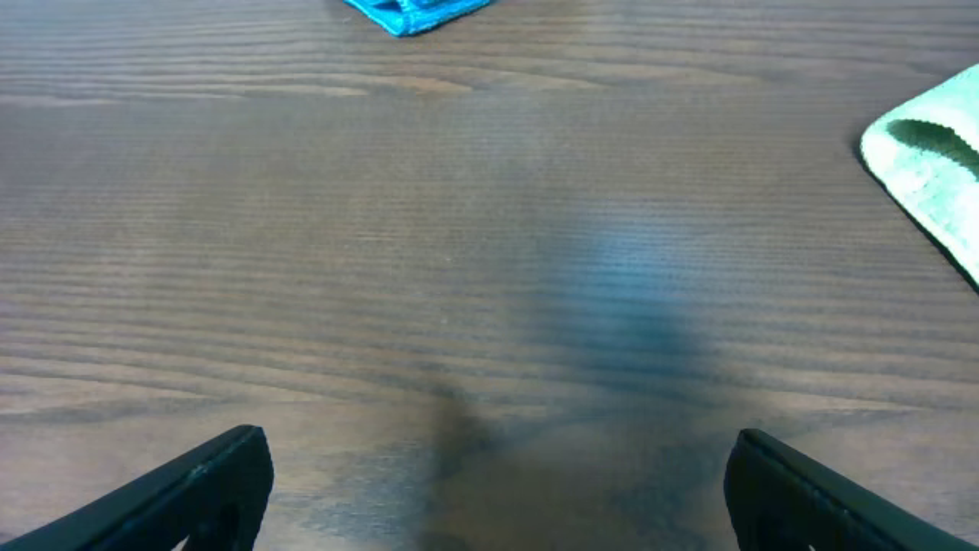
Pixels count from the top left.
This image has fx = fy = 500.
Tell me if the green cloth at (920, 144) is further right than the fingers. Yes
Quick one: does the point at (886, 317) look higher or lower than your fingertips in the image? In the image, the point at (886, 317) appears higher than the fingertips.
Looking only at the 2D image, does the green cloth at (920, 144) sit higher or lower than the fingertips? The green cloth at (920, 144) is higher in the 2D image.
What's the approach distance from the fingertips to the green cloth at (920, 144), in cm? About 16.1 cm, forward only.
